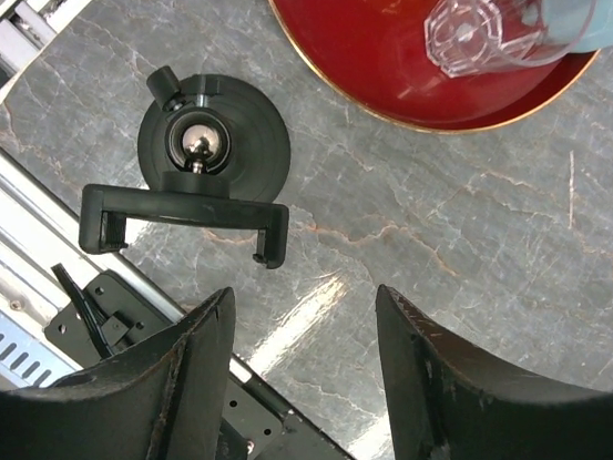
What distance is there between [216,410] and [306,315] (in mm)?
249

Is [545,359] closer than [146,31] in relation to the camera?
No

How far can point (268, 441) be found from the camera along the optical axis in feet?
1.203

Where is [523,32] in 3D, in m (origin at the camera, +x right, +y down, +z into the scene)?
(0.160, -0.146, 0.321)

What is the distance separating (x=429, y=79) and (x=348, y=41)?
0.235 ft

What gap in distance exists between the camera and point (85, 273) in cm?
33.4

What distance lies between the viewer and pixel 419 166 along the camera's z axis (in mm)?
363

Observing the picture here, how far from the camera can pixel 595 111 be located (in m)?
0.380

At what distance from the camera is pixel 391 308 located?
0.122 metres

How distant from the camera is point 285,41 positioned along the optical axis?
334 mm

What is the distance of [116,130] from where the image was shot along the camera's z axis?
32.4cm

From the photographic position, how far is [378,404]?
38.7 centimetres

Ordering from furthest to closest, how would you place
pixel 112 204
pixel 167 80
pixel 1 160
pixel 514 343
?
pixel 514 343
pixel 1 160
pixel 167 80
pixel 112 204

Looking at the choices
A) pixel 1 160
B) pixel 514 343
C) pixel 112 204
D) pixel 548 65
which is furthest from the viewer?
pixel 514 343

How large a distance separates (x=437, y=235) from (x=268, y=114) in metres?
0.174

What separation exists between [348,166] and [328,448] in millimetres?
250

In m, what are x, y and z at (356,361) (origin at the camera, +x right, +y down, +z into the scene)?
(0.044, 0.116, 0.378)

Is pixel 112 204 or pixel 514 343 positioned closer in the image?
pixel 112 204

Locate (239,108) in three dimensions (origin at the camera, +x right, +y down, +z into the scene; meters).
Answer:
(-0.048, -0.088, 0.318)

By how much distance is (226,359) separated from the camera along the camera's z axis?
13.3 centimetres

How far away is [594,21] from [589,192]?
0.159m

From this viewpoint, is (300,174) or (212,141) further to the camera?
(300,174)

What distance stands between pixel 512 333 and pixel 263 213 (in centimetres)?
33.4
